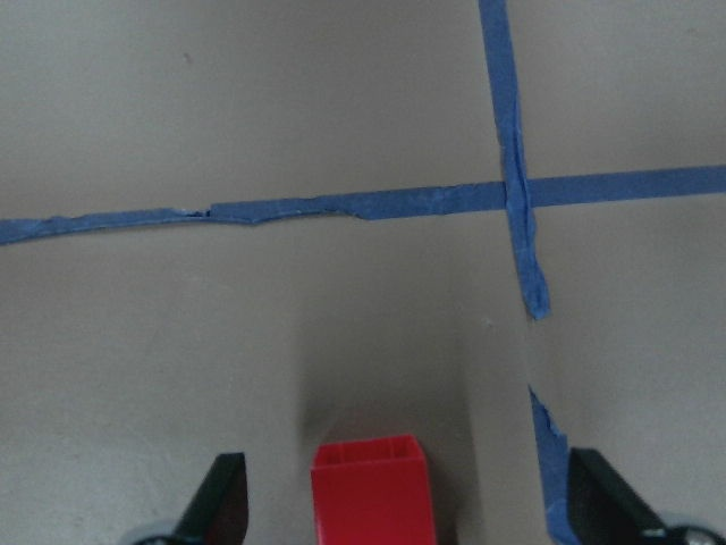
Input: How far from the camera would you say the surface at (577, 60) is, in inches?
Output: The camera is 7.4 in from the surface at (577, 60).
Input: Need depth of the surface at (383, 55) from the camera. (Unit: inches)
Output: Approximately 7.4 in.
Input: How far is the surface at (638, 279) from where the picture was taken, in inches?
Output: About 7.1 in.
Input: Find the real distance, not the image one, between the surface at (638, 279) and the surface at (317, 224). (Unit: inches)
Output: 4.4 in
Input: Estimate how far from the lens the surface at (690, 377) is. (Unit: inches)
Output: The camera is 6.9 in from the surface at (690, 377).
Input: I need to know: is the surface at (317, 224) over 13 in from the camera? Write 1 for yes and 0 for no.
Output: 0
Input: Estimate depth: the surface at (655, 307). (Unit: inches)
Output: I'd say 7.0 in.
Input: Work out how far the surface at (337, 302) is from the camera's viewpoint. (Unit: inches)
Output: Around 7.0 in.
